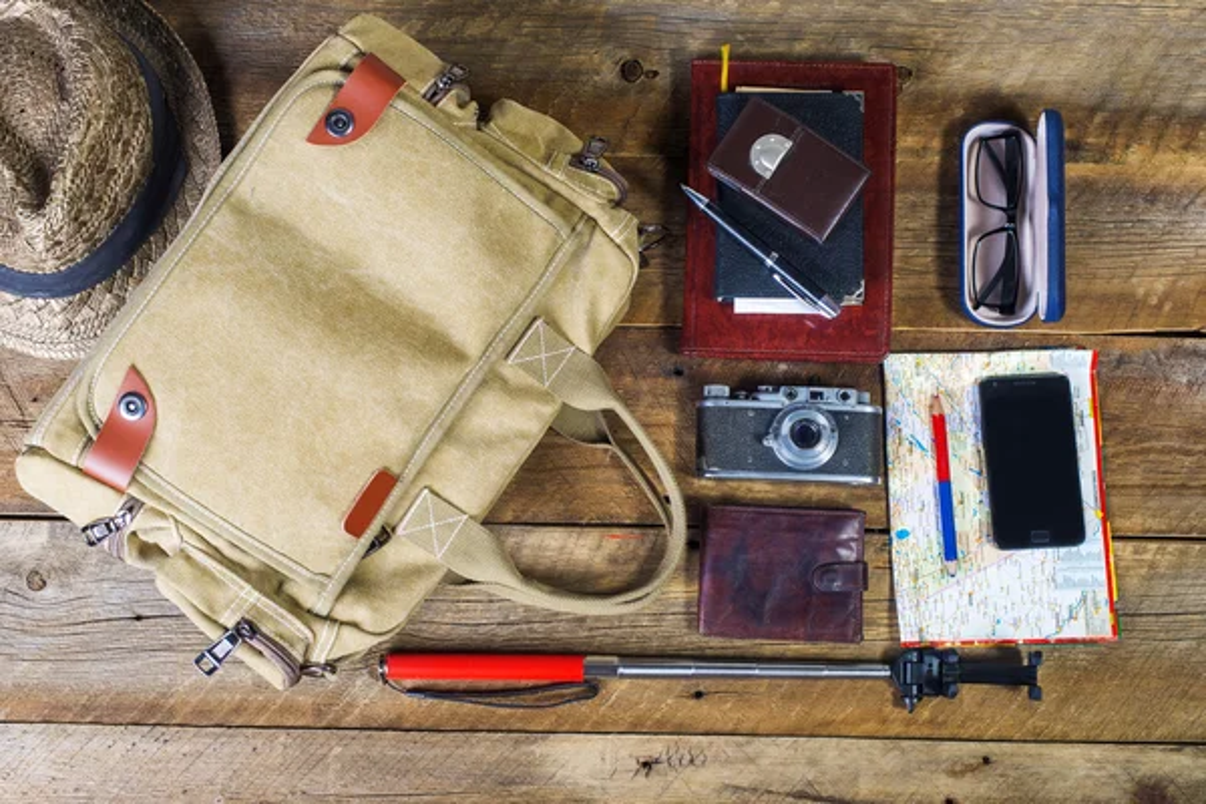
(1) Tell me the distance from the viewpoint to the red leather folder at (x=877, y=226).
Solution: 3.9ft.
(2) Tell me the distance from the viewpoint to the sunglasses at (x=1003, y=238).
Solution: 4.0ft.
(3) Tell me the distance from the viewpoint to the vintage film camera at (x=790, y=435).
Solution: 4.0ft.
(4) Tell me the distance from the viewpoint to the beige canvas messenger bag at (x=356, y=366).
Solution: 3.6ft.
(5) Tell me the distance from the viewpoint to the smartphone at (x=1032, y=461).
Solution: 4.0ft.
